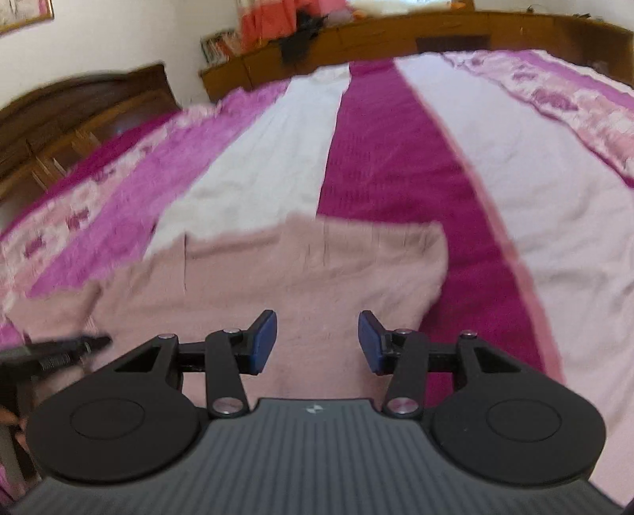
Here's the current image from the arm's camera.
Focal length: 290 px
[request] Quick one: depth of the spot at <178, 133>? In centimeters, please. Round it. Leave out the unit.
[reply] 96
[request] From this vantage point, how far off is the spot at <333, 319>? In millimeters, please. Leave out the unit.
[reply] 215
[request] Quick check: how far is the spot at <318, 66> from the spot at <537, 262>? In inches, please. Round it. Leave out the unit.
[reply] 86
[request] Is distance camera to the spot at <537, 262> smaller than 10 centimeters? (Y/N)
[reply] N
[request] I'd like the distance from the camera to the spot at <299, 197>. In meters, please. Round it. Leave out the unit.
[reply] 0.38
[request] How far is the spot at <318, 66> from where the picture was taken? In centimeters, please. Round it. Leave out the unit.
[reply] 189
